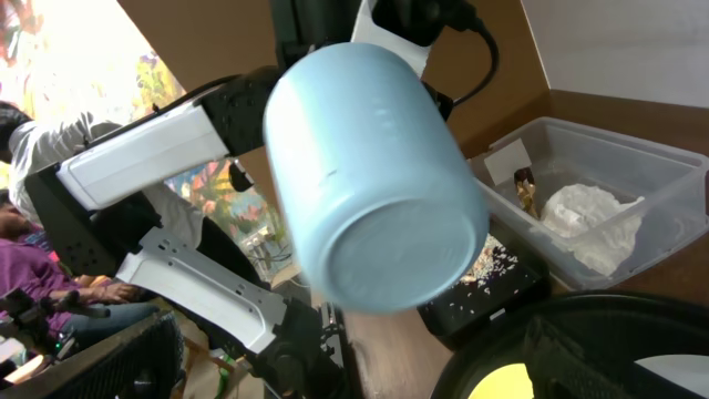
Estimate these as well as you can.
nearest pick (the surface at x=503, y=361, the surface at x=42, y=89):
The surface at x=503, y=361
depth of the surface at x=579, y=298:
442 mm
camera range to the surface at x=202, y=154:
339 mm
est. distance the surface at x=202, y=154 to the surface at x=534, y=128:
597 mm
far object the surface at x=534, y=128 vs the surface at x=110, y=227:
The surface at x=534, y=128
